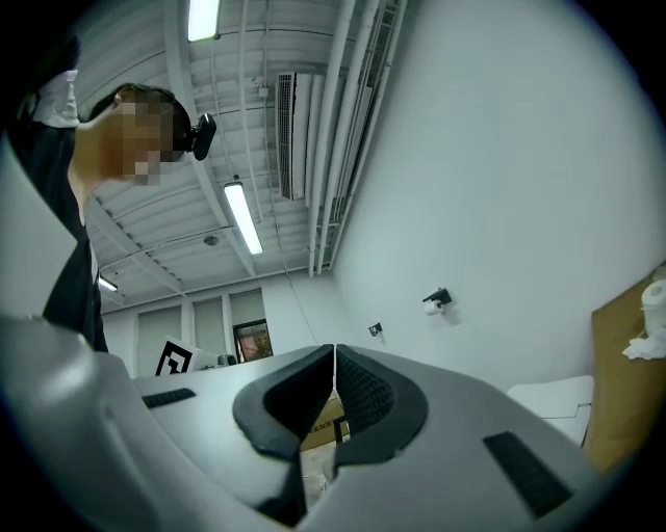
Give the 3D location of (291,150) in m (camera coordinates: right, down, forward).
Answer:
(-0.387, -1.086, 1.221)

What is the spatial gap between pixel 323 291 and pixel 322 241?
1198 mm

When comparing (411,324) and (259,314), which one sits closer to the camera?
(411,324)

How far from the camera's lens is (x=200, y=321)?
2.568 m

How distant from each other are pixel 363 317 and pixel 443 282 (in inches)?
61.81

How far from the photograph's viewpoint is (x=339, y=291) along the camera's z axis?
10.662 feet

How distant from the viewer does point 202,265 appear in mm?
2360

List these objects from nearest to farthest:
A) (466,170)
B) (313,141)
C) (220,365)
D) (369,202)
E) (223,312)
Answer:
(220,365), (466,170), (313,141), (369,202), (223,312)

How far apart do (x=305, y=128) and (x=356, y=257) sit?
1637 millimetres

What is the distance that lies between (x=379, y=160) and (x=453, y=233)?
962mm

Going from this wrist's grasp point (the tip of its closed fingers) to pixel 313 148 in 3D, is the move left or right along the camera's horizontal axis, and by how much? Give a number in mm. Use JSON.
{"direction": "left", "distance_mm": 181}

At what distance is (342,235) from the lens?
2488mm

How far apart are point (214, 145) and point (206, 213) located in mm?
896

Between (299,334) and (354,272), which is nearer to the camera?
(354,272)

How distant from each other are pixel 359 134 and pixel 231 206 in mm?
1495

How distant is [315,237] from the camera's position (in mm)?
2342

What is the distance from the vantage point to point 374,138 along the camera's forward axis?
4.024 feet

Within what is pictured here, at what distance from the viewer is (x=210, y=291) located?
2.862 metres

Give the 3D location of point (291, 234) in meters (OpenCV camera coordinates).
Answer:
(-0.714, -0.565, 2.582)

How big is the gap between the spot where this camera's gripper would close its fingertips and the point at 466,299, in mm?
1084

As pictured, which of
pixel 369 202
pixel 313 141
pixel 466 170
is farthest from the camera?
pixel 369 202

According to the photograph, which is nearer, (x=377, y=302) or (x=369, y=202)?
(x=369, y=202)

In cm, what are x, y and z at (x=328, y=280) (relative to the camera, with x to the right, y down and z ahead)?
(-12.0, 27.3, 336.4)

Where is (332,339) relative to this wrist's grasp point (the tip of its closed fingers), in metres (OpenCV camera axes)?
(-0.019, 1.301, 2.683)

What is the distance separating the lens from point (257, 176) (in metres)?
1.545

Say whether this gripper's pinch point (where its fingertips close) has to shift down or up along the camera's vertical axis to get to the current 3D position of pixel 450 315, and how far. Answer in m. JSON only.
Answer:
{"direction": "down", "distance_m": 0.283}

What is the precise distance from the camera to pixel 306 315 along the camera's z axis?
2.947 meters
